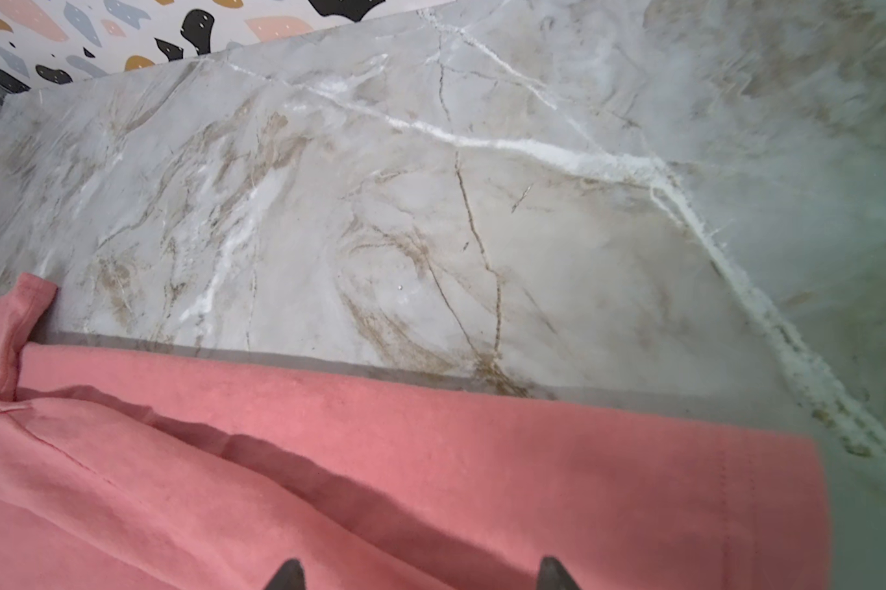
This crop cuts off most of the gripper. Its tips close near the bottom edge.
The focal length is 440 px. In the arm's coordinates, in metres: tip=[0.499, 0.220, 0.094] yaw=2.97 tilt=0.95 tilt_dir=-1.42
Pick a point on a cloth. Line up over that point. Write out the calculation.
Cloth: at (63, 505)
Where the gripper would land: (493, 565)
Gap right in the image ≈ -0.217 m
Gap up in the image ≈ 0.023 m
Image right, in the arm's axes = (cos(yaw), sin(yaw)) = (cos(2.97), sin(2.97)) = (-0.985, 0.171)
Image up, in the arm's axes = (-sin(yaw), cos(yaw)) = (-0.171, -0.985)
Move = gap right · image right + gap up · image up = -0.217 · (-0.985, 0.171) + 0.023 · (-0.171, -0.985) = (0.210, -0.060) m
New position = tip + move = (0.499, 0.220) + (0.210, -0.060) = (0.709, 0.160) m
Distance to move = √(0.210² + (-0.060)²) = 0.218 m
Already lined up (within 0.02 m)? 0.218 ≥ 0.02, so no
